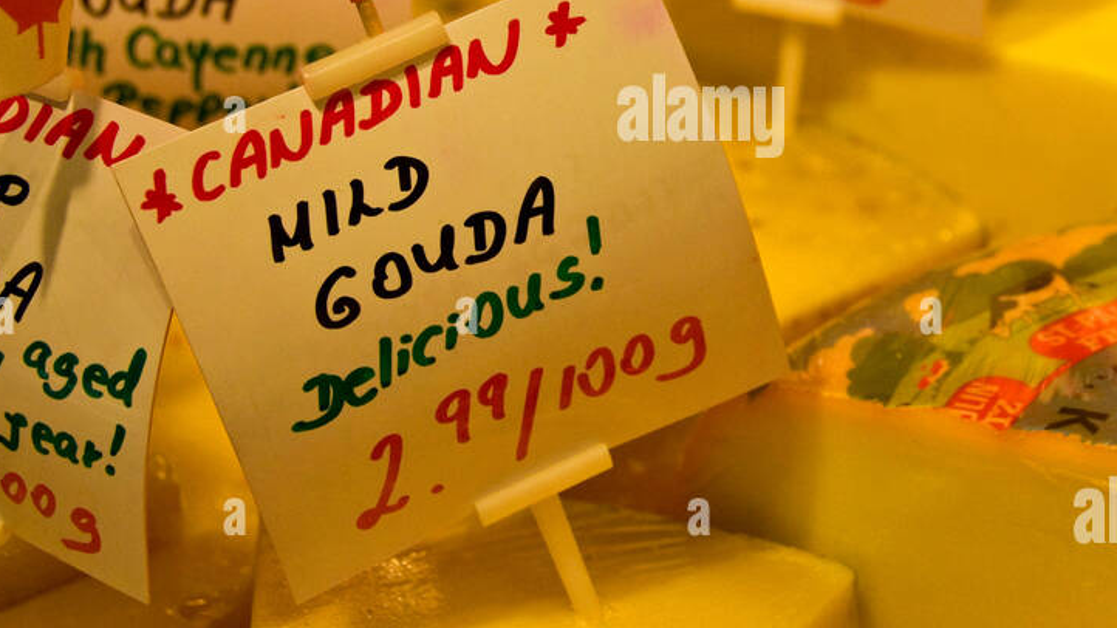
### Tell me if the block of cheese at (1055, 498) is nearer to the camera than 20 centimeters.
no

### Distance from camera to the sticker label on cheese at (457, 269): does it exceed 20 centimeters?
yes

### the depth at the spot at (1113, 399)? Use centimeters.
Its depth is about 40 centimeters.

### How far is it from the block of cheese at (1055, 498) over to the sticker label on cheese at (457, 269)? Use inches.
roughly 4 inches

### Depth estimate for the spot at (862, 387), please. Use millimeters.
The spot at (862, 387) sits about 415 millimeters away.

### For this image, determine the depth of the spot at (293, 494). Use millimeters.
Somewhere near 375 millimeters.

